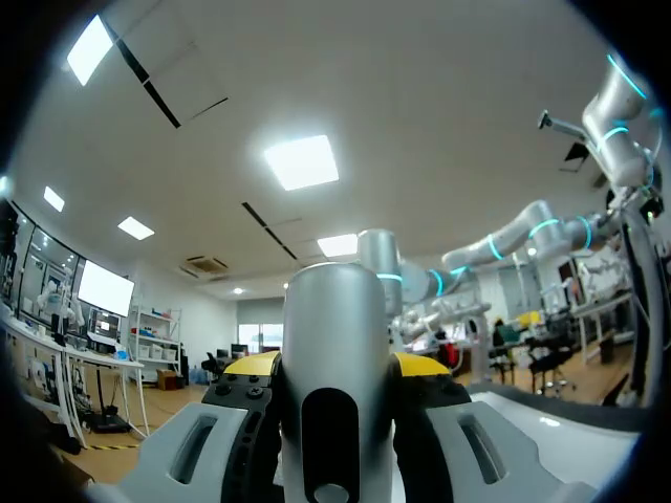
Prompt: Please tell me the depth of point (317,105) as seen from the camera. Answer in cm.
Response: 142.8 cm

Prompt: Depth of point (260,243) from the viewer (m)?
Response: 3.339 m

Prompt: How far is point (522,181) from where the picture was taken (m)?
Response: 2.165 m

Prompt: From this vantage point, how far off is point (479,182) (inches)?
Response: 90.1 in

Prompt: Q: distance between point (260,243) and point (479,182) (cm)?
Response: 327.1 cm

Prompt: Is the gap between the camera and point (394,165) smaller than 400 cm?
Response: yes

